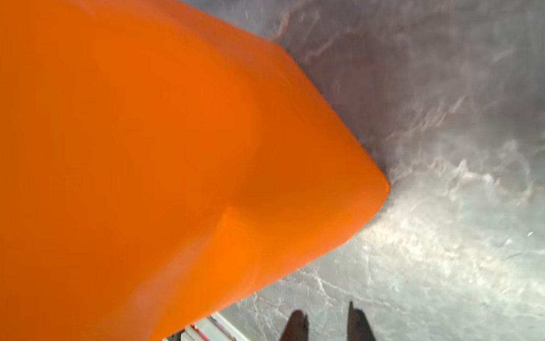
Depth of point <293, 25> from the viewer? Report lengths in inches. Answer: about 9.1 inches
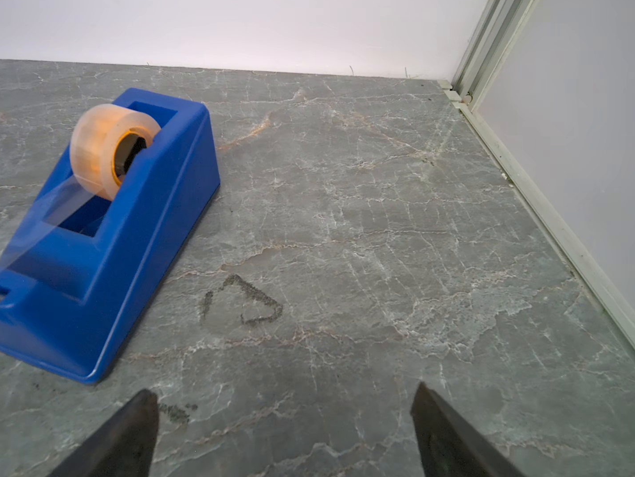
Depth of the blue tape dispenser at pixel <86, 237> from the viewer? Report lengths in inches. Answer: about 5.1 inches
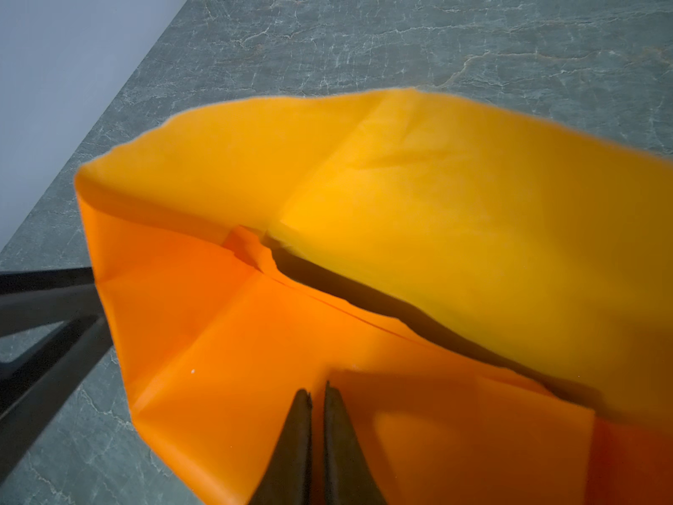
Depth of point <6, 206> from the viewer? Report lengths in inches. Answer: about 14.3 inches
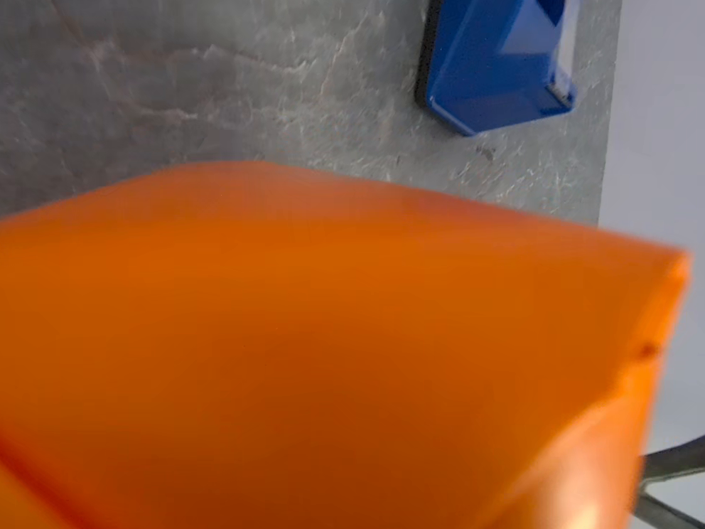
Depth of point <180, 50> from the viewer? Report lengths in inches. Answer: about 6.9 inches
